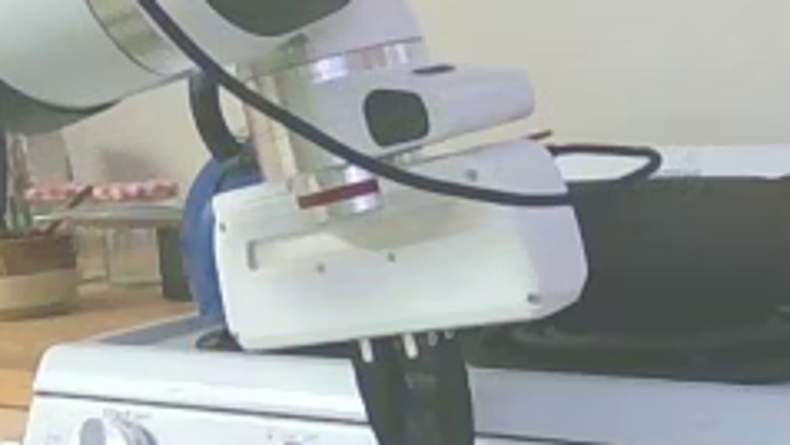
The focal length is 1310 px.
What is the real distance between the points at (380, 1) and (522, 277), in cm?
13.7
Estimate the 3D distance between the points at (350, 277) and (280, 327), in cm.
5.7
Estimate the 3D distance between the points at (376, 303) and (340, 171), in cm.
6.3
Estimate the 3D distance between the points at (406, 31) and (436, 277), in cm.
10.8
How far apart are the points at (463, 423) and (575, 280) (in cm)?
10.1
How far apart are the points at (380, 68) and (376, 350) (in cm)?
13.1
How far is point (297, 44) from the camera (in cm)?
54.9
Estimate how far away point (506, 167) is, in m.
0.530
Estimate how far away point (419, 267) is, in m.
0.566
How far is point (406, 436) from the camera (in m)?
0.604
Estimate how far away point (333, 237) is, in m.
0.598
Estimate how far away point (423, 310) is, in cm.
57.0
